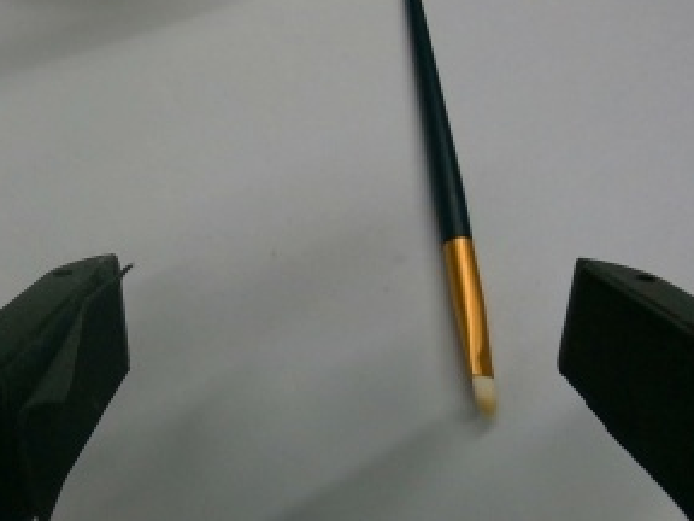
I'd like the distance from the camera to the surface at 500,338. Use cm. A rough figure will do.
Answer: 13 centimeters.
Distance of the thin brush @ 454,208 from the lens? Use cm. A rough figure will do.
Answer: 15 centimeters.
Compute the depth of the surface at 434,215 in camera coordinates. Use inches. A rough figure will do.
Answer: 6 inches.
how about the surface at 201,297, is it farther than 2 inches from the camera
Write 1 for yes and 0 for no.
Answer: 1
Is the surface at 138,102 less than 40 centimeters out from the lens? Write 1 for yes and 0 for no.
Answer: 1
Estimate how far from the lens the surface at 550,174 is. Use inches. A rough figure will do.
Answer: 6 inches.
